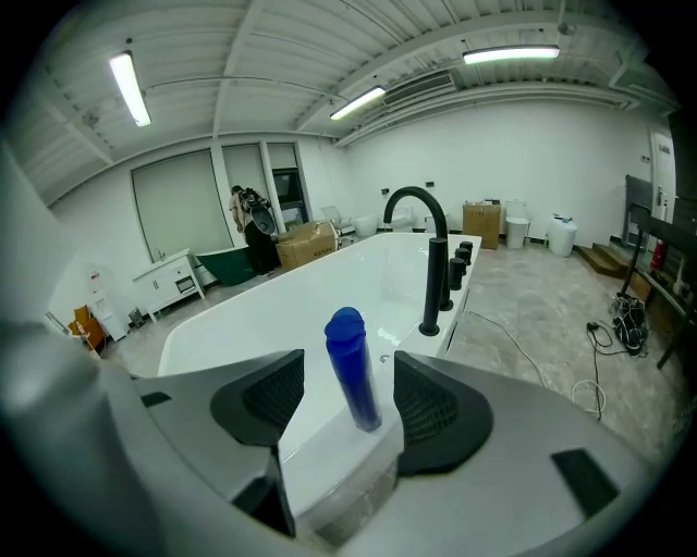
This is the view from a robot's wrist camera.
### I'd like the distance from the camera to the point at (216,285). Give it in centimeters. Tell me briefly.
The distance between the lens and the point at (216,285) is 258.3 cm.

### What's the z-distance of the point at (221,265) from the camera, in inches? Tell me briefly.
The distance between the lens and the point at (221,265) is 85.5 in.

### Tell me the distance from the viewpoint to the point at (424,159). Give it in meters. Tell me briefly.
The point at (424,159) is at a depth of 2.745 m.

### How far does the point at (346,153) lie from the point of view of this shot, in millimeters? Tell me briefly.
The estimated depth of the point at (346,153) from the camera is 3970 mm.

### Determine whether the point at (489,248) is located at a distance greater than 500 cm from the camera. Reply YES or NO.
NO.

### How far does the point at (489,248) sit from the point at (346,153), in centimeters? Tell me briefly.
Taking depth into account, the point at (346,153) and the point at (489,248) are 421.2 cm apart.

